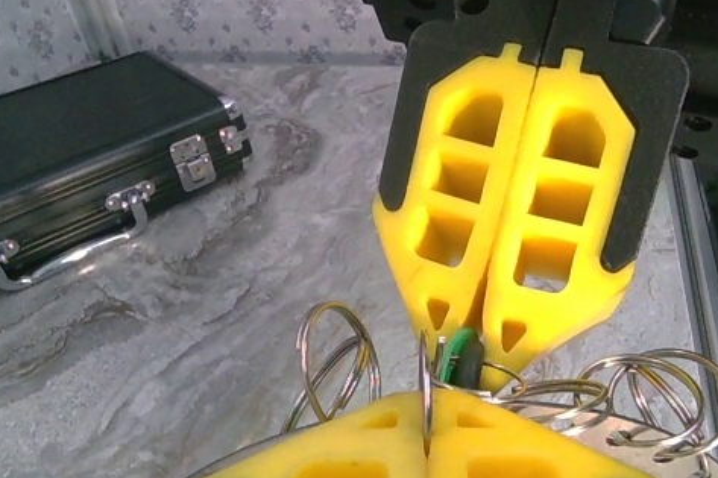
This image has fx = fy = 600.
Along the line the hand is pointing, how far ahead of the fingertips does the black latched case @ x=50, y=172 lie?
1: 29.7 centimeters
2: 14.2 centimeters
3: 130.5 centimeters
4: 62.3 centimeters
1
Is the black latched case @ x=50, y=172 further left than the gripper is?
1: No
2: Yes
2
